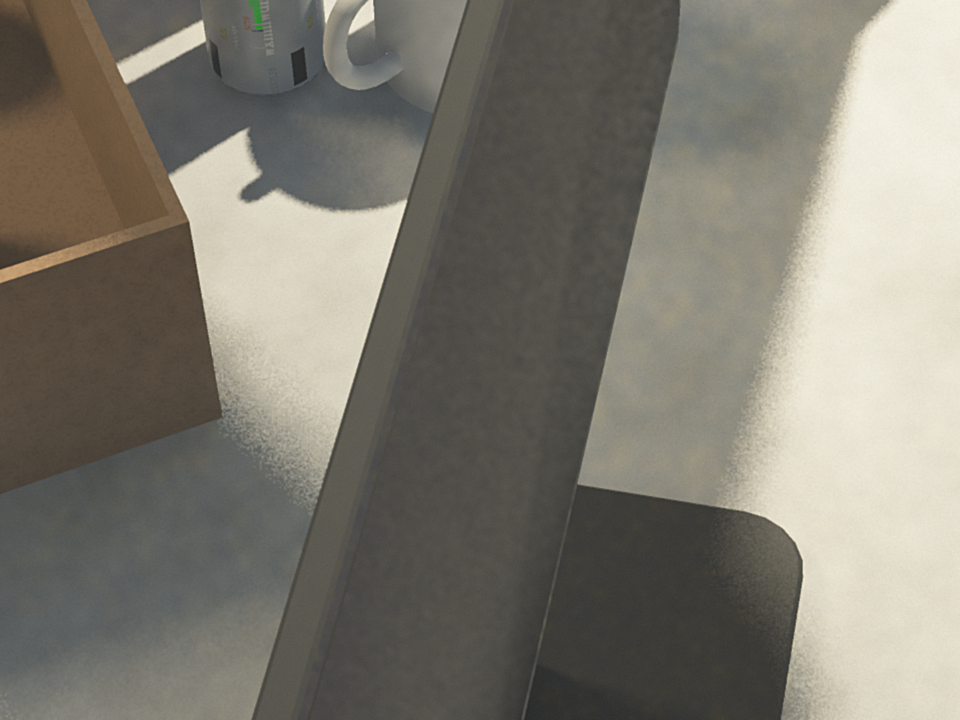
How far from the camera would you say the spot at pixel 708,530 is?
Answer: The distance from the camera to the spot at pixel 708,530 is 0.972 meters.
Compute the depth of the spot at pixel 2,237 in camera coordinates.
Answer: The distance from the camera to the spot at pixel 2,237 is 1.077 meters.
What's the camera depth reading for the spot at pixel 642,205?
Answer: Looking through the camera, the spot at pixel 642,205 is about 1.084 meters away.
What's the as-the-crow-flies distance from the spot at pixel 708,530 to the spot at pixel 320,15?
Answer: The 3D distance between the spot at pixel 708,530 and the spot at pixel 320,15 comes to 0.297 meters.
